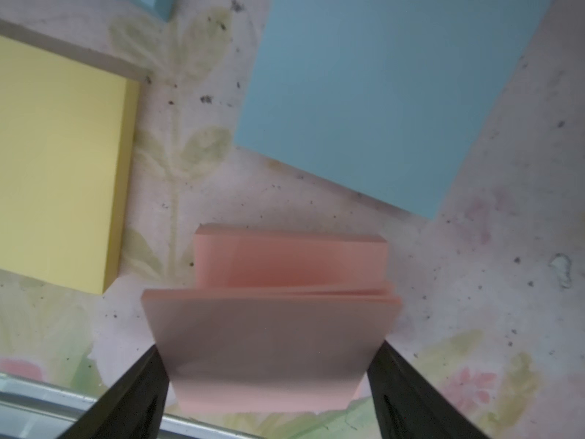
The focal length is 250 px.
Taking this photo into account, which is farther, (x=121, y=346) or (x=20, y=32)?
(x=121, y=346)

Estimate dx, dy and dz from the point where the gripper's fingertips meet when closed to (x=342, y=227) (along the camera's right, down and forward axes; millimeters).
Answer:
(30, -46, 9)

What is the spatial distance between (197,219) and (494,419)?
0.185 metres

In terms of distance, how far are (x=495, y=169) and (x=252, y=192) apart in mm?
95

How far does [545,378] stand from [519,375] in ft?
0.045

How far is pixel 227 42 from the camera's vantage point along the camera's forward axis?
8.0cm

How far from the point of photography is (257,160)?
0.092 metres

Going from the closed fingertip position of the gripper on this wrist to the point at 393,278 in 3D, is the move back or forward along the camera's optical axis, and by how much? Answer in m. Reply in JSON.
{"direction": "forward", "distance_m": 0.019}

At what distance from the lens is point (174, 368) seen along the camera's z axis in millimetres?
84

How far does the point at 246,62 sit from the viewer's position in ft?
0.269

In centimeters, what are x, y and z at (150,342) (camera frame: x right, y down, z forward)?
(-6.8, 5.5, 11.1)

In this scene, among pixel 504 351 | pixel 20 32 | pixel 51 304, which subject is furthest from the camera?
pixel 504 351

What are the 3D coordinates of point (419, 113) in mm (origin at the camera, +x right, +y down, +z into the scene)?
(40, -32, 84)

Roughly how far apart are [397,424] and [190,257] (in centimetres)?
9.1

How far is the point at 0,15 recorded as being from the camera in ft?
0.224

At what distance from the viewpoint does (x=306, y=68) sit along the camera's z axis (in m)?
0.076

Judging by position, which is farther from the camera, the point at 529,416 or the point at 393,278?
the point at 529,416

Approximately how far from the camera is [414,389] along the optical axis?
7.3 cm

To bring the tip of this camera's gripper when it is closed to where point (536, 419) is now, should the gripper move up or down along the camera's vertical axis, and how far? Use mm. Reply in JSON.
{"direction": "down", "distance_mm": 51}

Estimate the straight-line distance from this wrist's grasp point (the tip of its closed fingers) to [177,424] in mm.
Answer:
82

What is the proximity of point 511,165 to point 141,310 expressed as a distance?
0.536 feet

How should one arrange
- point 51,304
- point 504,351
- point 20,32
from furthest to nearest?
point 504,351, point 51,304, point 20,32

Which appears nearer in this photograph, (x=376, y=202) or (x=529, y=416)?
(x=376, y=202)

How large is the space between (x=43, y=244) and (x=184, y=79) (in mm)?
76

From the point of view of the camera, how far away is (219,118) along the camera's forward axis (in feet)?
0.283

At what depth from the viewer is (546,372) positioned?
140mm

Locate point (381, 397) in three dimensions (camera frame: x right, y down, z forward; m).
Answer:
(0.030, 0.058, 0.091)
